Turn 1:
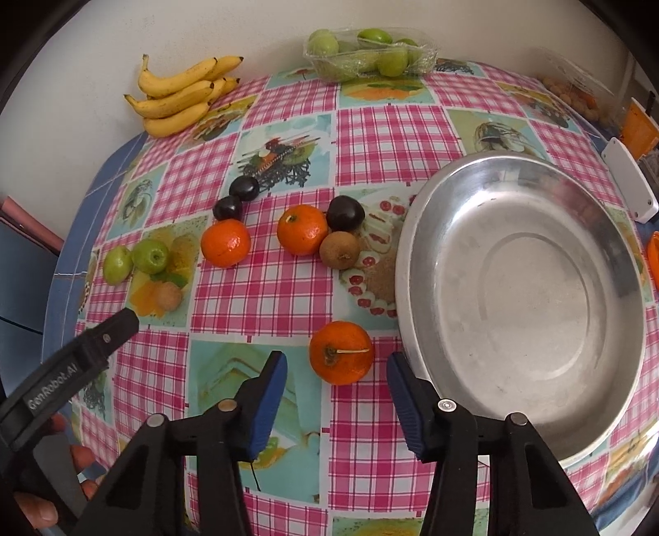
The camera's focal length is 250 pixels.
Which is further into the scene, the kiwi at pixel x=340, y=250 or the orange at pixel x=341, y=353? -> the kiwi
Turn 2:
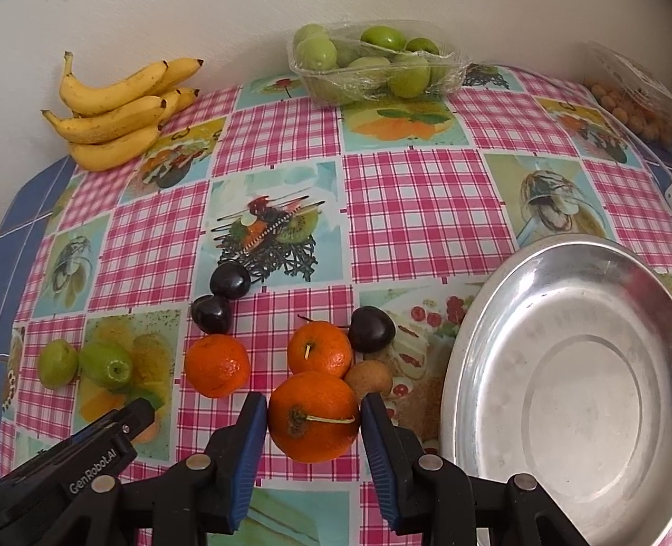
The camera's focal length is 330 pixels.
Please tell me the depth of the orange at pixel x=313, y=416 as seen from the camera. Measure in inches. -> roughly 4.1 inches
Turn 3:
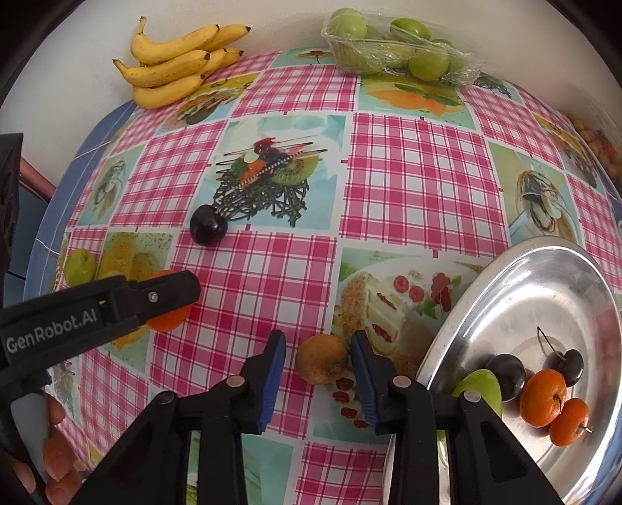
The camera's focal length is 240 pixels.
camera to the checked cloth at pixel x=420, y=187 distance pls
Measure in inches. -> roughly 5.8 inches
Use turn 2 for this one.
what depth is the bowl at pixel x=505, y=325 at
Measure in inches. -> roughly 7.2 inches
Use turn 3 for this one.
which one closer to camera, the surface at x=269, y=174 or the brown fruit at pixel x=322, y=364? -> the brown fruit at pixel x=322, y=364
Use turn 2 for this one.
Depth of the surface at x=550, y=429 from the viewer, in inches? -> roughly 6.0 inches
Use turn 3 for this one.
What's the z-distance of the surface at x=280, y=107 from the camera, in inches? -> roughly 7.5 inches
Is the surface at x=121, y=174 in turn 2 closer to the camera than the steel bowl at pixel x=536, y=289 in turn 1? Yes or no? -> no
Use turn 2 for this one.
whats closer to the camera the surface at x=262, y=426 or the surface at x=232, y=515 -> the surface at x=232, y=515
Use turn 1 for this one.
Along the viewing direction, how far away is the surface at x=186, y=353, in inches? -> roughly 7.2 inches
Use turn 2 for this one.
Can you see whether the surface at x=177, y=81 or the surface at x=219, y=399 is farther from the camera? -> the surface at x=177, y=81
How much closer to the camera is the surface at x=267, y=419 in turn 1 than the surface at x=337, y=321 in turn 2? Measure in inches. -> 5.0 inches
